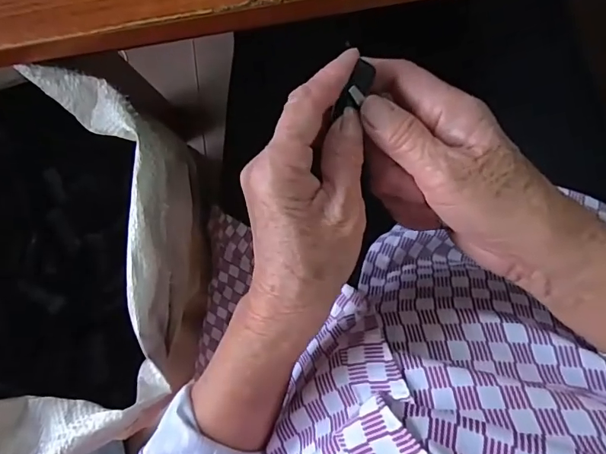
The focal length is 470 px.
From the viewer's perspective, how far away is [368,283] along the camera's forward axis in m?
0.337

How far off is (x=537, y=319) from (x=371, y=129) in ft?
0.484

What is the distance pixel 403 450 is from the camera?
0.677 ft

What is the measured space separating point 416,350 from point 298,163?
0.438 ft

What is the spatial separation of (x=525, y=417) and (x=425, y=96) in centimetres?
16.1

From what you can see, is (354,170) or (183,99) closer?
(354,170)

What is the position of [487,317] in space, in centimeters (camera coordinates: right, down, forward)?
(10.3, 5.0, 28.8)

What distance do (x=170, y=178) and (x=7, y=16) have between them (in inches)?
6.30

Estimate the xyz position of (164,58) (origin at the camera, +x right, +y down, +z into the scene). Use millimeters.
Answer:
(-258, -314, 821)

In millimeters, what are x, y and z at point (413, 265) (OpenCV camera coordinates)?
(79, 27, 360)

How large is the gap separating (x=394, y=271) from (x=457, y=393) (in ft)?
0.388

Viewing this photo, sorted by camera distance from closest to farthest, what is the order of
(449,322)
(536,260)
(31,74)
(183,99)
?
(536,260) → (449,322) → (31,74) → (183,99)

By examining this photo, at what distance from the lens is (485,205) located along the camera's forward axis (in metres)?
0.228

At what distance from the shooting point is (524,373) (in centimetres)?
27.4

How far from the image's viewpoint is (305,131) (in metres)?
0.232

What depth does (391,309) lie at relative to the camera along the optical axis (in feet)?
1.002

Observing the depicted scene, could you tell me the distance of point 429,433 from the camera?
0.682 feet

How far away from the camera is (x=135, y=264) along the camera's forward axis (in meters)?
0.328

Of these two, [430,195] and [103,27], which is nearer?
[430,195]

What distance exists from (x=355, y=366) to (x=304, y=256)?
3.11 inches

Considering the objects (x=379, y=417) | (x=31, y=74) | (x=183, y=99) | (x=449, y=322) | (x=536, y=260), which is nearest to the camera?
(x=379, y=417)

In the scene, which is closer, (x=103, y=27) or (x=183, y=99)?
(x=103, y=27)

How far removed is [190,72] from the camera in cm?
86.8
